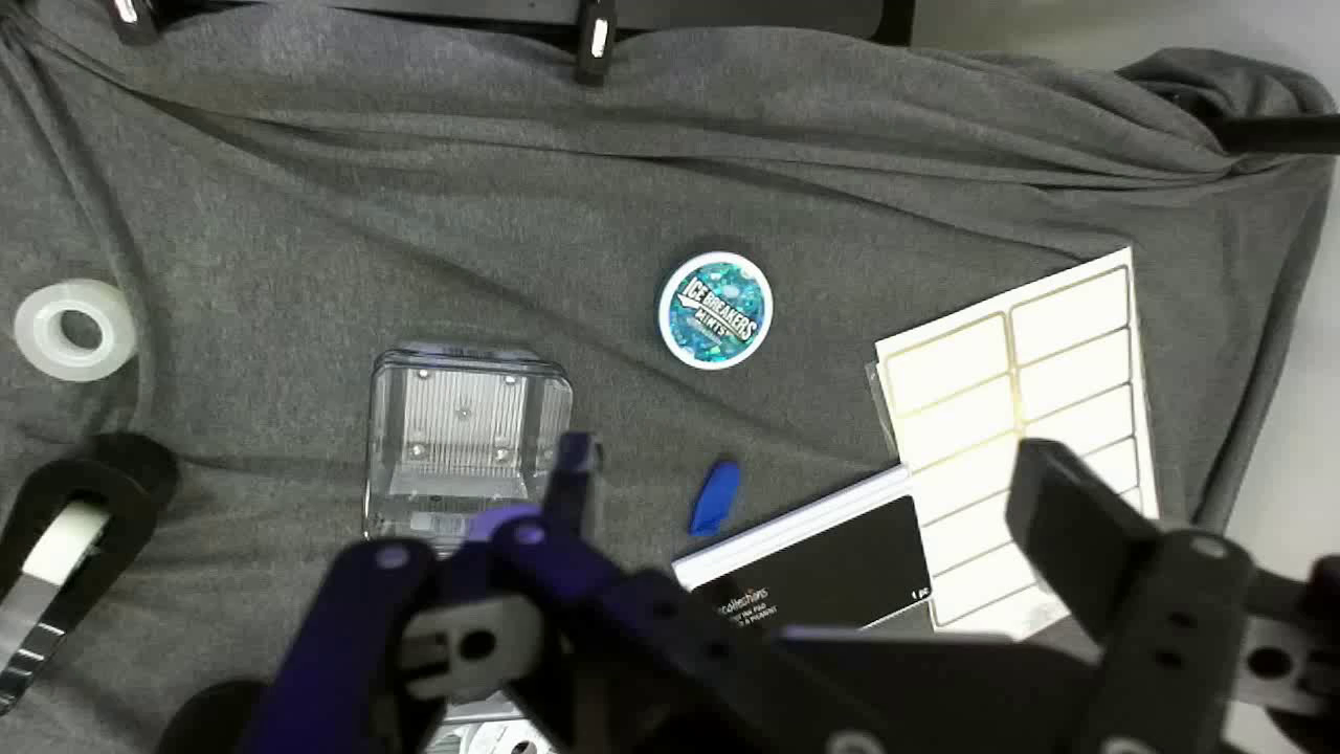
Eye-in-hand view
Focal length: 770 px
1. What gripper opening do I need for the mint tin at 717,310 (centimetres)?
Around 7.7 centimetres across.
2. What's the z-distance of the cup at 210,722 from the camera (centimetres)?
I'd estimate 46.1 centimetres.
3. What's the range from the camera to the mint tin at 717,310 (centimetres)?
Around 49.8 centimetres.
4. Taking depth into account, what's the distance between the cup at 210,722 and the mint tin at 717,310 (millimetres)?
About 397 millimetres.
